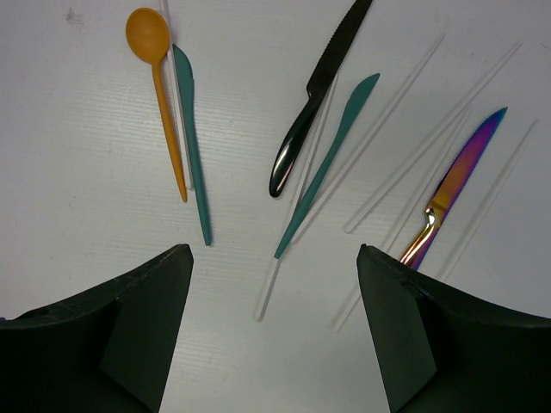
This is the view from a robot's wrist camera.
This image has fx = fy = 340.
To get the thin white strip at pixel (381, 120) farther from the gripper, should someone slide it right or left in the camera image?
Right.
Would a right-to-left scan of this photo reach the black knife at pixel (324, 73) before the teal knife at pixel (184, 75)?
Yes.
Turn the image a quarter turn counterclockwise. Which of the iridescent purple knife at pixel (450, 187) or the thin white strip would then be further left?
The thin white strip.
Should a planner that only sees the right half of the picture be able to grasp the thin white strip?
Yes.
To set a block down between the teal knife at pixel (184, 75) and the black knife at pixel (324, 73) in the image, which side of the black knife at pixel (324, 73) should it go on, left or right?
Left.
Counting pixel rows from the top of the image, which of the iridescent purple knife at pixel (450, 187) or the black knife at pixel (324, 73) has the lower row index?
The black knife.
